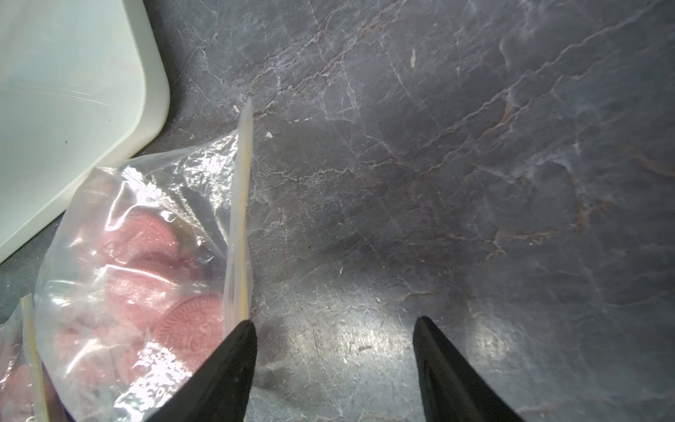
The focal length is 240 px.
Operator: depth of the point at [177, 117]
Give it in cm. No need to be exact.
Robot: 17 centimeters, roughly.
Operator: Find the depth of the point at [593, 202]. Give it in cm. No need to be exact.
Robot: Roughly 9 centimeters.
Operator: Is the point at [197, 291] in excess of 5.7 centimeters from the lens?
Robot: Yes
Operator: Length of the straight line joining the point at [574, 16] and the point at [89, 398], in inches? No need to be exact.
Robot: Somewhere around 12 inches.
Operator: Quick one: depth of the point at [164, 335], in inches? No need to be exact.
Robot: 5 inches.
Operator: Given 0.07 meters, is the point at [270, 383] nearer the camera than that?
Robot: No
